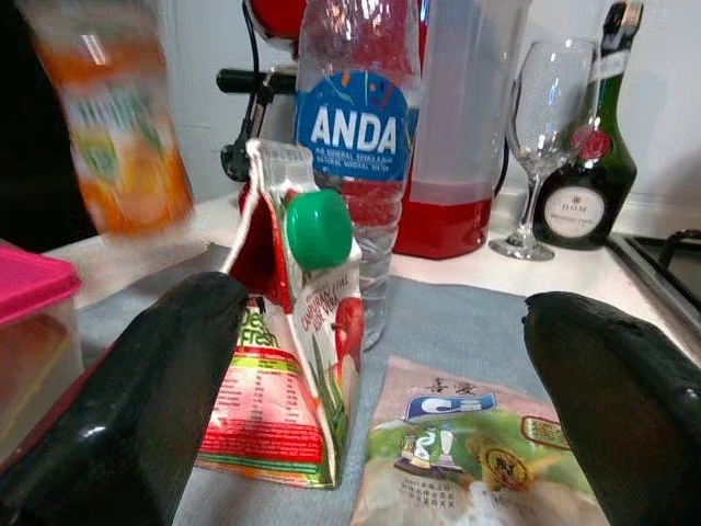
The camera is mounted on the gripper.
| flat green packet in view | yes |
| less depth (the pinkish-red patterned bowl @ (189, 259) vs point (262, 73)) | can't see any pinkish-red patterned bowl |
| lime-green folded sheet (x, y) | not in view |
